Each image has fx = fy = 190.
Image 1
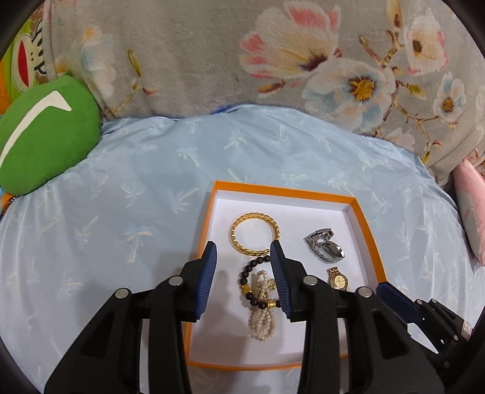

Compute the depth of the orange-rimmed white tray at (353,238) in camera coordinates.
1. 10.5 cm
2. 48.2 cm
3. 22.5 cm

3. 22.5 cm

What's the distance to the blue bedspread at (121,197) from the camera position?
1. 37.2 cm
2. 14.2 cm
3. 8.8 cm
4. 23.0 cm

4. 23.0 cm

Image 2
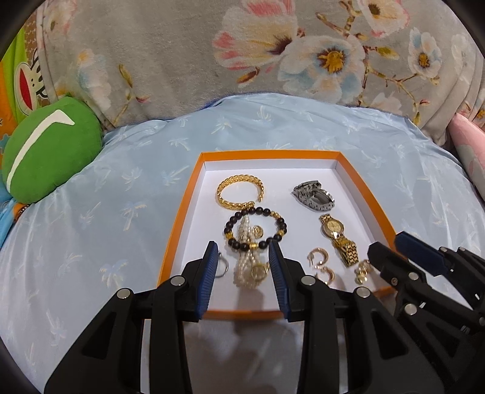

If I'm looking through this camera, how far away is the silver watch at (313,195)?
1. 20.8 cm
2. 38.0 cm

1. 20.8 cm

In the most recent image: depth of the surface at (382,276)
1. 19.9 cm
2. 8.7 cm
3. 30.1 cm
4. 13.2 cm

2. 8.7 cm

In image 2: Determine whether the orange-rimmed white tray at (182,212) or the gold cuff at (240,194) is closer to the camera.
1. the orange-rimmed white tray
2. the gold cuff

1. the orange-rimmed white tray

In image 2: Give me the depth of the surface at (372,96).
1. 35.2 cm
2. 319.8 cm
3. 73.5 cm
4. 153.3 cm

1. 35.2 cm

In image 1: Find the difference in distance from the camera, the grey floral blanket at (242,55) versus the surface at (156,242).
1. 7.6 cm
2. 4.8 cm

1. 7.6 cm

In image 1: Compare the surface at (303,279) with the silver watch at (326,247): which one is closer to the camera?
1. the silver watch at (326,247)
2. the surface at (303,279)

2. the surface at (303,279)

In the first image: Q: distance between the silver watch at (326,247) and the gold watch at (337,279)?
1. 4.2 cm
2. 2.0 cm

1. 4.2 cm

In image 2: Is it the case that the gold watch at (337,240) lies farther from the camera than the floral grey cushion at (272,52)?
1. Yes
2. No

2. No

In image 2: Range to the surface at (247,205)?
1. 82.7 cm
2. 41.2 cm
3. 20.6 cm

3. 20.6 cm

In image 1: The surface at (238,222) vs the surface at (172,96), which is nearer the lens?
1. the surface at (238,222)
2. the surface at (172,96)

1. the surface at (238,222)

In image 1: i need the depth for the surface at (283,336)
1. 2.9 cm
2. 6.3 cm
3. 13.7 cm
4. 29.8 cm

3. 13.7 cm

